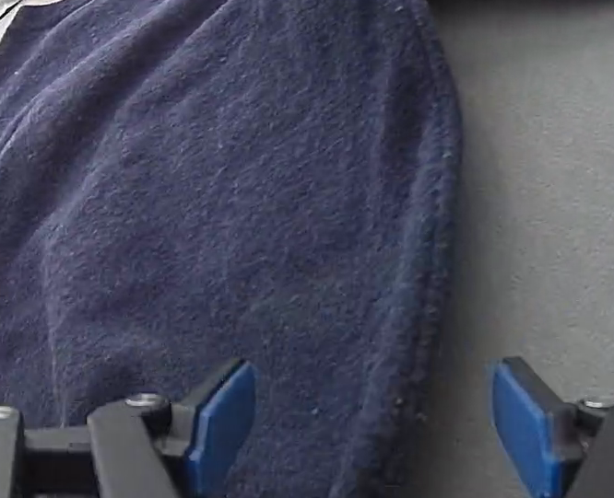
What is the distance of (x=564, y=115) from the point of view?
219 millimetres

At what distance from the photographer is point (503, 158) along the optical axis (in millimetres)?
225

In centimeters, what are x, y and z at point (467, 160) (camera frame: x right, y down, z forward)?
(5.6, -3.1, 23.4)

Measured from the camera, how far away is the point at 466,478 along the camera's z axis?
0.594ft

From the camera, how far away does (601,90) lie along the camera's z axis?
214 mm

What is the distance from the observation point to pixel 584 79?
0.725 ft

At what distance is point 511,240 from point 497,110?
0.179ft

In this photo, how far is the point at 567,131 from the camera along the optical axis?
0.705 ft

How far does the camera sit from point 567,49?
0.231m

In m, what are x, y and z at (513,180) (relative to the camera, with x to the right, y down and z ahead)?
(0.068, -0.022, 0.219)

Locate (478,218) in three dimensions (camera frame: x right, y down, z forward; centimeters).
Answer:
(5.6, -1.0, 21.9)

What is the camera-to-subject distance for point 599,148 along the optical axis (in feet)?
0.672

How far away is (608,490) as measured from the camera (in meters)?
0.069
